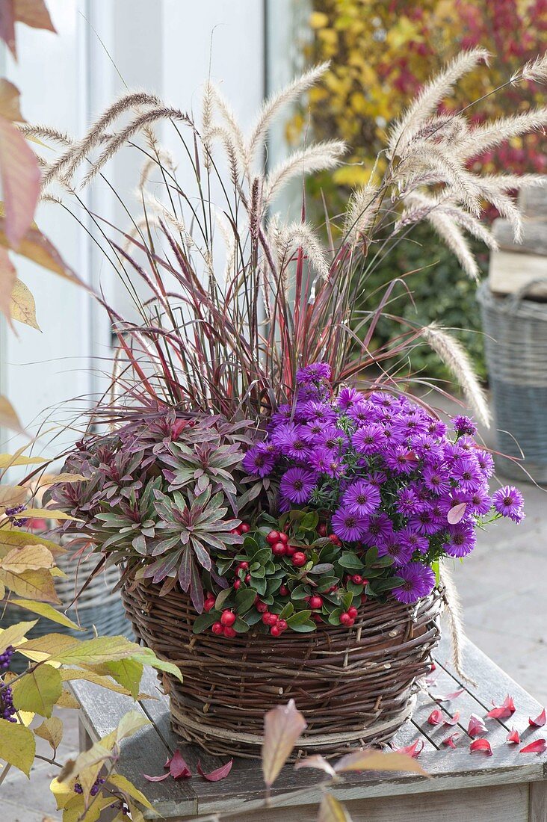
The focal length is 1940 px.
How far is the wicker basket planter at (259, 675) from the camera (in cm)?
184.4
